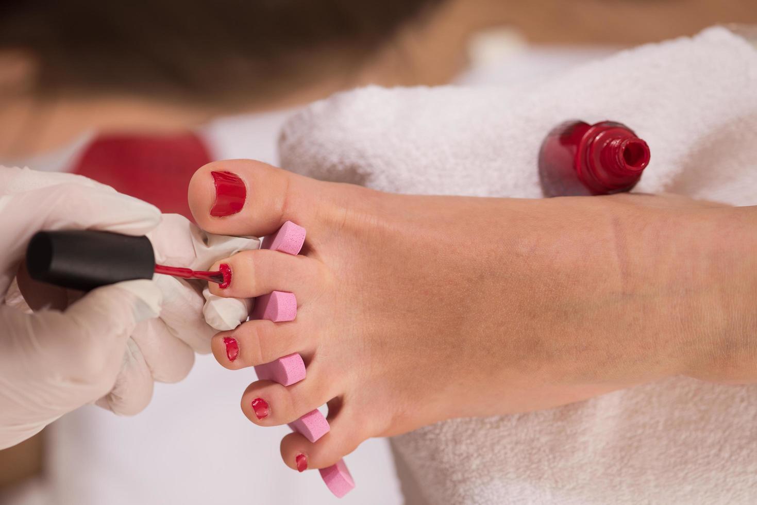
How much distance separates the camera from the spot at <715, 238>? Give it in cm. approximately 30.2 centimetres
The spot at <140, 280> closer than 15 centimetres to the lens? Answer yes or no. no
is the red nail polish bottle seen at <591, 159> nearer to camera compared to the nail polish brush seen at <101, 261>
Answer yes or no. no
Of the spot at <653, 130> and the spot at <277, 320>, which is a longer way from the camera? the spot at <653, 130>
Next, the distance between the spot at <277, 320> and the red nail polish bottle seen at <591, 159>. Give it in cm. approximately 13.2 centimetres
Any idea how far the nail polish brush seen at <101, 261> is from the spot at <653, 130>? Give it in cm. approximately 21.9 centimetres
